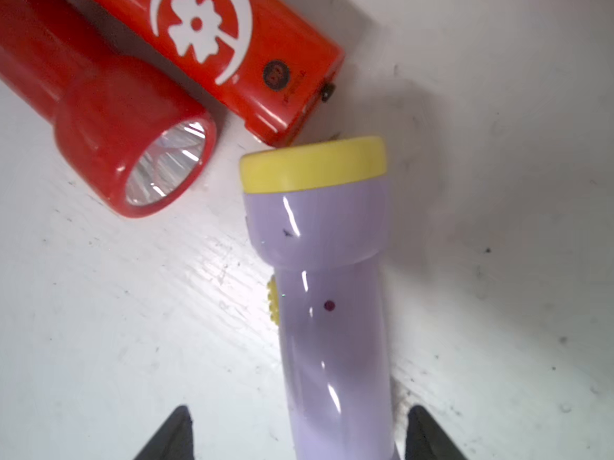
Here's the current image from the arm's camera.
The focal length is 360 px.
Of the red flashlight seen at column 132, row 130 and the lilac flashlight seen at column 315, row 190, which do my fingertips lie closer to?
A) the red flashlight
B) the lilac flashlight
B

